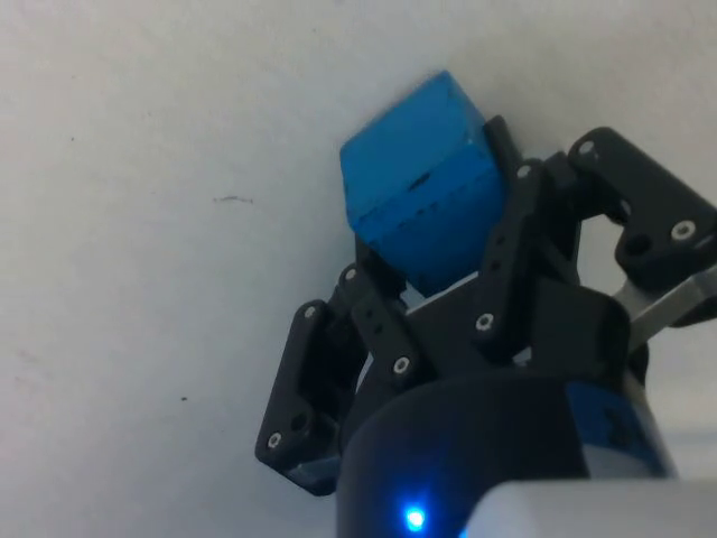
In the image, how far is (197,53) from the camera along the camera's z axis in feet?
0.80

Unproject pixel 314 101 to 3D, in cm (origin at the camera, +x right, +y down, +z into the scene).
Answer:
(-1.8, -6.8, 26.0)

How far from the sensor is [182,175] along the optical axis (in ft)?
0.90

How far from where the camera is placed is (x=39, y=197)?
10.77 inches

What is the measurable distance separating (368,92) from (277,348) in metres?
0.14

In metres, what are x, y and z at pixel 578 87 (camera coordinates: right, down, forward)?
(0.085, -0.075, 0.268)

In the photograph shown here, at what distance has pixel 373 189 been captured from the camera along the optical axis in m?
0.24

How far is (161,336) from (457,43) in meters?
0.19

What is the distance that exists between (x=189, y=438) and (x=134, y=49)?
0.702ft

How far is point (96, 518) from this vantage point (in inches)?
16.09

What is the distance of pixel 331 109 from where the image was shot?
0.26 metres

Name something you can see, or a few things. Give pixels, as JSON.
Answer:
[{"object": "blue cube", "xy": [420, 205]}]

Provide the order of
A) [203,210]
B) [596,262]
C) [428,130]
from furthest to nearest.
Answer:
[596,262] → [203,210] → [428,130]

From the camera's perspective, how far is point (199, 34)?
9.45 inches

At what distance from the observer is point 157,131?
10.28 inches

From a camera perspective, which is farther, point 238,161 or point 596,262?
point 596,262

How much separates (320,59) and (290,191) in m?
0.06

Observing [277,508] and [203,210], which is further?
[277,508]
